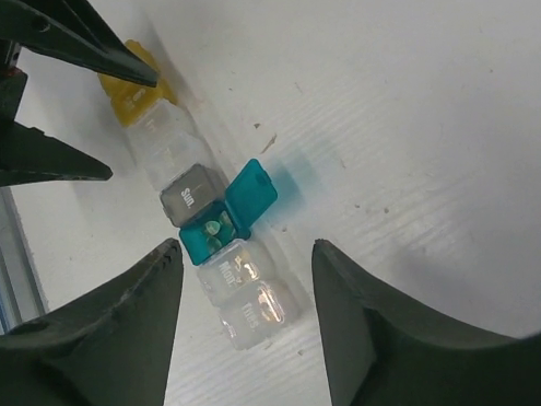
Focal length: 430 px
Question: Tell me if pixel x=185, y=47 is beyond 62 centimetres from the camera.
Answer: no

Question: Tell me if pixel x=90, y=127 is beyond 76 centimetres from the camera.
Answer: no

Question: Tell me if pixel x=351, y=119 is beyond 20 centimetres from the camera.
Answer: yes

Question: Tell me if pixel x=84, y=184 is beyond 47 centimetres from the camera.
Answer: no

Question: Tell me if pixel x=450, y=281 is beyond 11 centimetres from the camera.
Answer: yes

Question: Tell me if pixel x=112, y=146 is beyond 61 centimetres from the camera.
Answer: no

